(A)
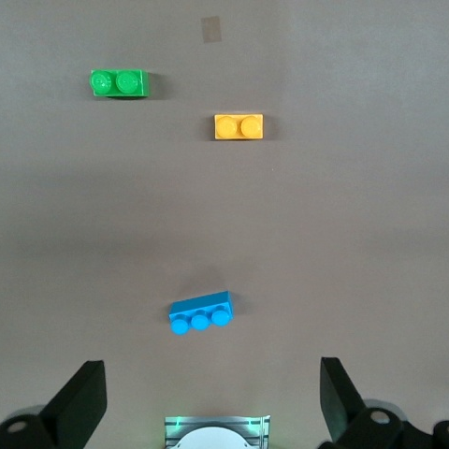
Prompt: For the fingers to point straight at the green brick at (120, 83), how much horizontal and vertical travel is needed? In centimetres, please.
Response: Left by 13.4 centimetres, up by 21.4 centimetres.

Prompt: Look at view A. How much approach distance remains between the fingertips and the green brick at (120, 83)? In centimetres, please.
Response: 29.6 centimetres.

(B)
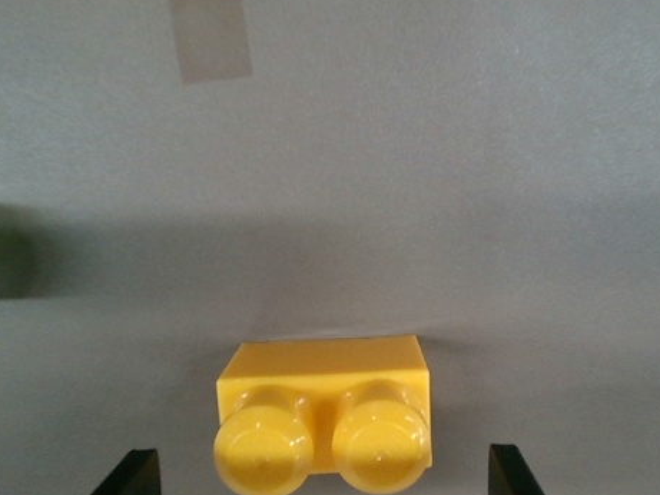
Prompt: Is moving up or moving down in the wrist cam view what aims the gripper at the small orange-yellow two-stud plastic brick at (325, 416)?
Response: Up.

